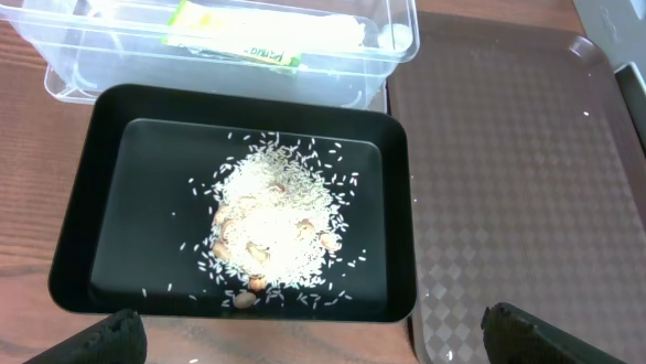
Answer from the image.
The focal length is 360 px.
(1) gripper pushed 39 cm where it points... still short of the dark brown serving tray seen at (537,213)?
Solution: No
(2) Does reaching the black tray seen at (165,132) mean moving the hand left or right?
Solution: Left
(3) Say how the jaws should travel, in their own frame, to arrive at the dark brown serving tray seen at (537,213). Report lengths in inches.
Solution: Right by 9.3 in, down by 4.1 in, forward by 10.1 in
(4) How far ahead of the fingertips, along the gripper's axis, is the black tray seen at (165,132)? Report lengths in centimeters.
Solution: 25.5 cm
